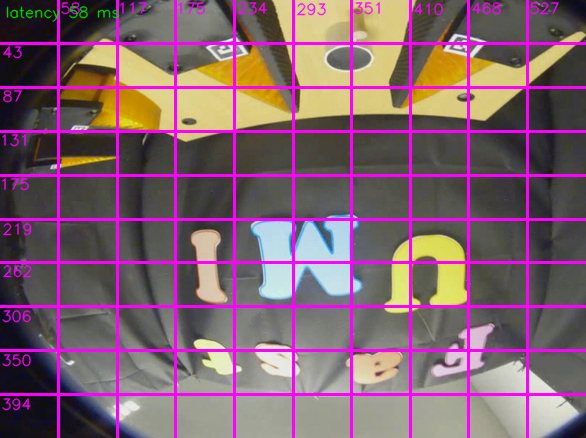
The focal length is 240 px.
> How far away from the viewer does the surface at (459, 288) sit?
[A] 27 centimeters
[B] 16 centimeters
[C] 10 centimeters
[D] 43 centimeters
[D]
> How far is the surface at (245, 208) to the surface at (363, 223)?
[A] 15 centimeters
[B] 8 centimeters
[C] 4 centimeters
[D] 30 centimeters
[D]
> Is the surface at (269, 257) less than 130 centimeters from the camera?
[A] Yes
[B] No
[A]
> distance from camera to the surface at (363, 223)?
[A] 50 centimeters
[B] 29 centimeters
[A]
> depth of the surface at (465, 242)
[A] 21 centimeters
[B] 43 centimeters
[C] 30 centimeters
[B]
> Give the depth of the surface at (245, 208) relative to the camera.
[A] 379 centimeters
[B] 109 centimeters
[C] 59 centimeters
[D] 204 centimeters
[C]
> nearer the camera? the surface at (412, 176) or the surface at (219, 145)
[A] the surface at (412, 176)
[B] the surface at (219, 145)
[A]
